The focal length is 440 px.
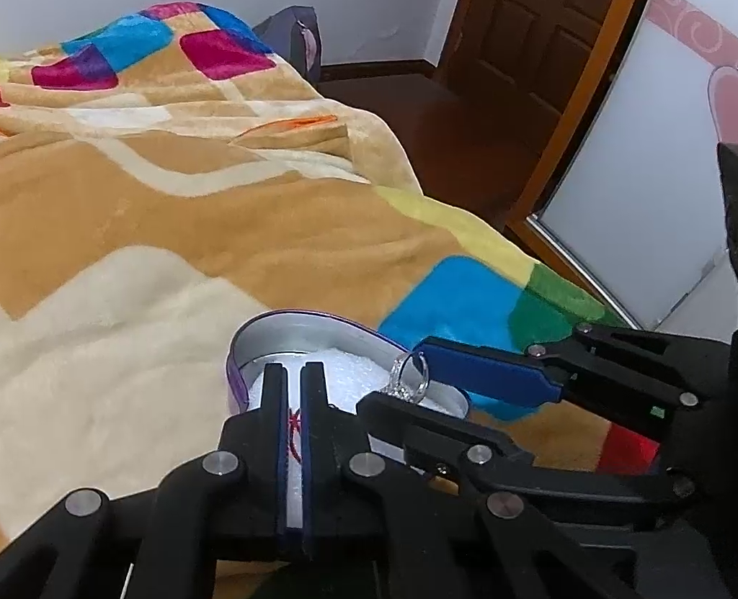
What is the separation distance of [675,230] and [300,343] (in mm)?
1116

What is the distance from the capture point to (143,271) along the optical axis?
210 mm

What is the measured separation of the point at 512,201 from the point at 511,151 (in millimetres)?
395

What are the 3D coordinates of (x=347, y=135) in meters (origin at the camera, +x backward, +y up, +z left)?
(-0.457, 0.177, 0.021)

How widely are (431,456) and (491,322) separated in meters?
0.14

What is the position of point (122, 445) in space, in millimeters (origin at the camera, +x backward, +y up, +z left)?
(-160, -64, 101)

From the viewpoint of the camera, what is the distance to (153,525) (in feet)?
0.20

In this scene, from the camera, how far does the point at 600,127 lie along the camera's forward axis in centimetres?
98.4

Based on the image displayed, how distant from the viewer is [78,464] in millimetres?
146

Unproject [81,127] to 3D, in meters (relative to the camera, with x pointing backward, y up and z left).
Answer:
(-0.365, 0.178, 0.295)

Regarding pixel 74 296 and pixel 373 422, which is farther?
pixel 74 296

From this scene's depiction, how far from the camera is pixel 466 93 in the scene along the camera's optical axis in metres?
1.93

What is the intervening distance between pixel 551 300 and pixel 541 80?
1.71 m

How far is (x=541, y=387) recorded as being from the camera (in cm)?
14.9

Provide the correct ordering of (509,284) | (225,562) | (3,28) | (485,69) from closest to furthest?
(225,562)
(509,284)
(3,28)
(485,69)

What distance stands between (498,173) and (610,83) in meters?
0.71

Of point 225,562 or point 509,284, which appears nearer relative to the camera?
point 225,562

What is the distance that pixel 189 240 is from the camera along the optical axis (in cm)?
23.3

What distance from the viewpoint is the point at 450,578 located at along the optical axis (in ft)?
0.18

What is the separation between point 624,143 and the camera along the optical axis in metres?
0.95

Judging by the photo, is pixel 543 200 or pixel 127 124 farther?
pixel 543 200

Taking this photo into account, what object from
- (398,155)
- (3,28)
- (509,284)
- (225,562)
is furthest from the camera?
(3,28)

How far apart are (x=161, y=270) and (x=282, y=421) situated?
0.15 m
